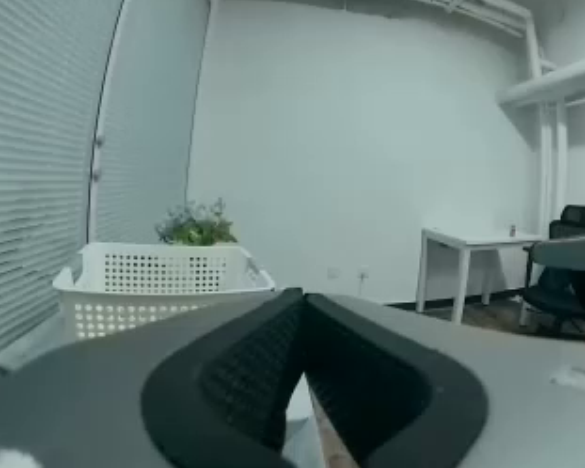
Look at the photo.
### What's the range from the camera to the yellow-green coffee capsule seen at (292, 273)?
I can't answer that: there isn't a yellow-green coffee capsule in the photo.

